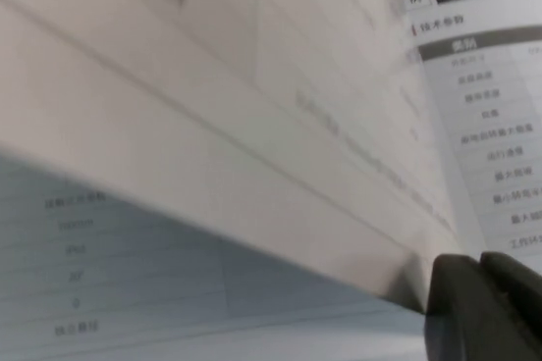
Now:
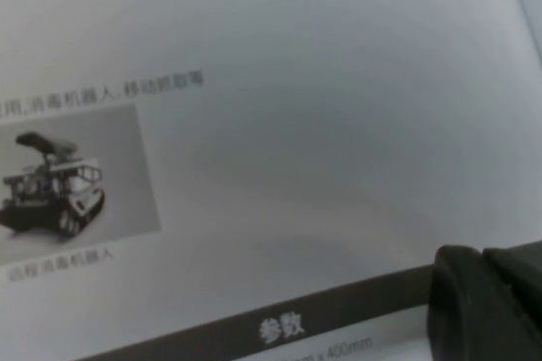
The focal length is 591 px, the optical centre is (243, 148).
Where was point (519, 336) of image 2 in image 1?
on the gripper
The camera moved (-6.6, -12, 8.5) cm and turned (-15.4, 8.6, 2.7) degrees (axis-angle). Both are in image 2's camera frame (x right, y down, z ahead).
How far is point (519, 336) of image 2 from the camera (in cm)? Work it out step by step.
Same point in image 1: it moves with the camera, so can't triangulate
Depth ≈ 8.2 cm
